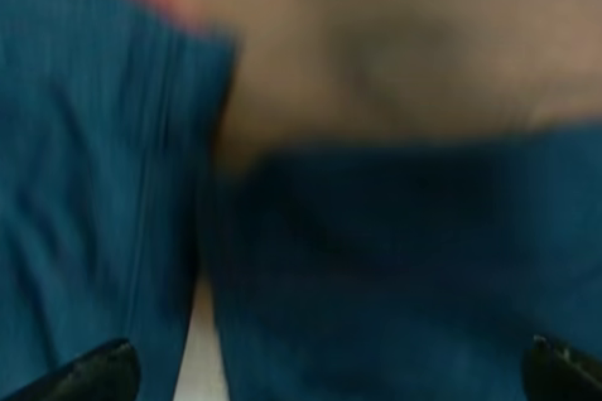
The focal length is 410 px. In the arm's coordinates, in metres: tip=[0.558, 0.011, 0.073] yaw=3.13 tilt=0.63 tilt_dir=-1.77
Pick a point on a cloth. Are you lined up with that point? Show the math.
Cloth: at (75, 91)
Where the gripper would land if it went straight down: (304, 325)
Gap right in the image ≈ -0.084 m
Gap up in the image ≈ 0.081 m
Image right, in the arm's axes = (cos(yaw), sin(yaw)) = (cos(3.13), sin(3.13)) = (-1.000, 0.012)
Image up, in the arm's axes = (-sin(yaw), cos(yaw)) = (-0.012, -1.000)
Move = gap right × image right + gap up × image up = -0.084 × (-1.000, 0.012) + 0.081 × (-0.012, -1.000) = (0.083, -0.082) m
Target = tip + move = (0.558, 0.011) + (0.083, -0.082) = (0.641, -0.071) m
Length of the move = √(0.083² + (-0.082)²) = 0.117 m
Lined up (within 0.02 m)? 0.117 ≥ 0.02, so no
